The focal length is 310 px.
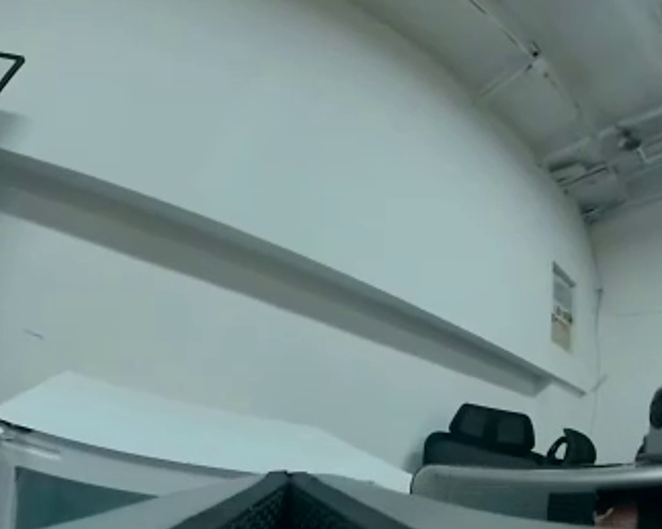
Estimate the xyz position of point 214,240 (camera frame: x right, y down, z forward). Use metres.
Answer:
(-0.389, -0.088, 0.999)

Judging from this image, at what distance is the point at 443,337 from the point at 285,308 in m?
0.777

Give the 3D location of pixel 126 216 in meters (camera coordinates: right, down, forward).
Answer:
(-0.658, -0.181, 0.887)

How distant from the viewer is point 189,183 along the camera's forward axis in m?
0.888

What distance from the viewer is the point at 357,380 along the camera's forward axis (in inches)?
44.36

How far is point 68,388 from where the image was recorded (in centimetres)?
25.0

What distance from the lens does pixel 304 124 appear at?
3.772 ft

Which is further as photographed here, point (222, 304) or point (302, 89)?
point (302, 89)

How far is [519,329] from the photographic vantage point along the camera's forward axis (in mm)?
1530

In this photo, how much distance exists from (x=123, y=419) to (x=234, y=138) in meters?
0.969

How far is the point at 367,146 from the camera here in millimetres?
1272

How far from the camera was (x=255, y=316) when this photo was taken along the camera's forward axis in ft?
3.304

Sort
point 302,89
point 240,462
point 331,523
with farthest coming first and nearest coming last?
point 302,89 > point 240,462 > point 331,523

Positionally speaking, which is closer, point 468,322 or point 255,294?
point 255,294

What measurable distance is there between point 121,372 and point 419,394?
116.1 cm

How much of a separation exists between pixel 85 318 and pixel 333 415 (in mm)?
910

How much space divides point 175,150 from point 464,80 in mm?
1806

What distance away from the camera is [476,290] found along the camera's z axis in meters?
1.398

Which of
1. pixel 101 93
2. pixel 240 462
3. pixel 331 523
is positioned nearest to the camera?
pixel 331 523

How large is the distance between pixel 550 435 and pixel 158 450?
2.459 metres

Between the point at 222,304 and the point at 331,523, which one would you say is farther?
the point at 222,304

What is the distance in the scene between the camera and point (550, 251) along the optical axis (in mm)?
1912

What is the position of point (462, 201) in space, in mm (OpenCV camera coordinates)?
(634, -312, 1492)
